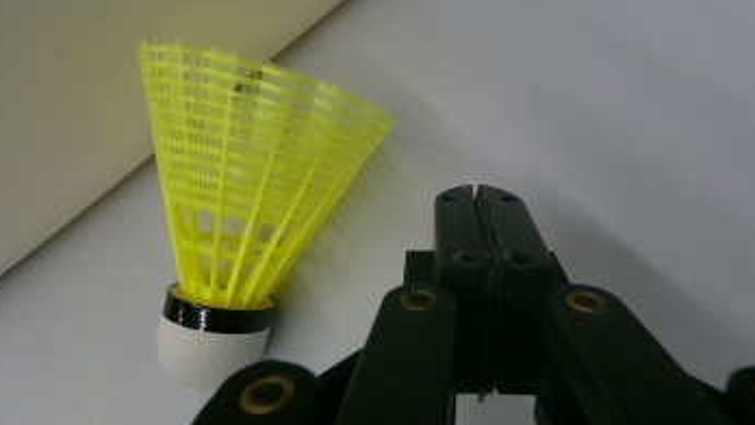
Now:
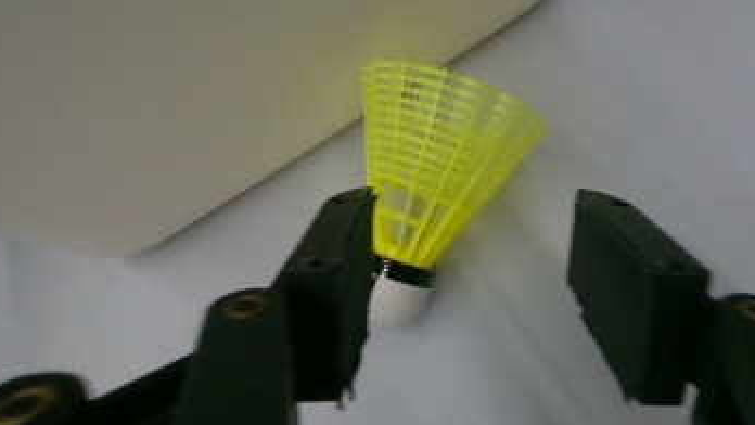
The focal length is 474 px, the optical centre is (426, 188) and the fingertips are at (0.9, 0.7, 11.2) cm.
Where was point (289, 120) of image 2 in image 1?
[70, 147]
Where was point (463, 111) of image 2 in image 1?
[269, 110]
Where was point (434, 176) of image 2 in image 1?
[245, 195]
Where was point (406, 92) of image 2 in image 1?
[190, 87]
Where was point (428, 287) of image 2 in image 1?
[260, 330]
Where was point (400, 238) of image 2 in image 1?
[214, 276]
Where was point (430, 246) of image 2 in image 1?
[256, 280]
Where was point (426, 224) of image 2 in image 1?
[245, 255]
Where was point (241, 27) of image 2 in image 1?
out of view
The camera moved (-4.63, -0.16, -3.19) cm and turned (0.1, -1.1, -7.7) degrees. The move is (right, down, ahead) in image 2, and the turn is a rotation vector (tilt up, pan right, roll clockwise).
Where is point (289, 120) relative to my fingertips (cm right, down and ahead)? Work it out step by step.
In image 1: (70, 147)
Lens distortion: small
Without the rotation = (70, 147) rotated by (-0.1, 1.1, 7.7) degrees = (93, 102)
Disparity in x = 93 - 289 = -196 px
Pixels from centre = 93 - 426 = -333 px
Depth = (focal length * move right - pixels from centre * move ahead) / disparity = (474 * (-4.63) - (-333) * (-3.19)) / (-196) = (-2194.62 - 1062.27) / (-196) = -3256.89 / (-196) = 16.6 cm
Right of the camera = (x - centre x) * depth / focal length = (289 - 426) * 16.6 / 474 = -4.8 cm
Down from the camera = (y - centre y) * depth / focal length = (120 - 188) * 16.6 / 474 = -2.4 cm
From the fingertips = (right, down, depth) - fingertips = (-4.8, -2.4, 16.6) - (0.9, 0.7, 11.2) = (-5.7, -3.1, 5.4) cm
Would the fingertips close on that exact spot? no
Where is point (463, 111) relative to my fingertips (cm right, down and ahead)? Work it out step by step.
In image 1: (269, 110)
Lens distortion: small
Without the rotation = (269, 110) rotated by (-0.1, 1.1, 7.7) degrees = (291, 92)
Disparity in x = 291 - 463 = -172 px
Pixels from centre = 291 - 426 = -135 px
Depth = (focal length * move right - pixels from centre * move ahead) / disparity = (474 * (-4.63) - (-135) * (-3.19)) / (-172) = (-2194.62 - 430.65) / (-172) = -2625.27 / (-172) = 15.3 cm
Right of the camera = (x - centre x) * depth / focal length = (463 - 426) * 15.3 / 474 = 1.2 cm
Down from the camera = (y - centre y) * depth / focal length = (111 - 188) * 15.3 / 474 = -2.5 cm
From the fingertips = (right, down, depth) - fingertips = (1.2, -2.5, 15.3) - (0.9, 0.7, 11.2) = (0.3, -3.2, 4.1) cm
Would the fingertips close on that exact spot? no
